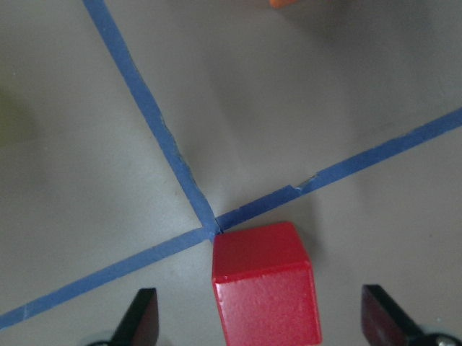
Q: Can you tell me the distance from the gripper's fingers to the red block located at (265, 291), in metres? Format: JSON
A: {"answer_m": 0.004}
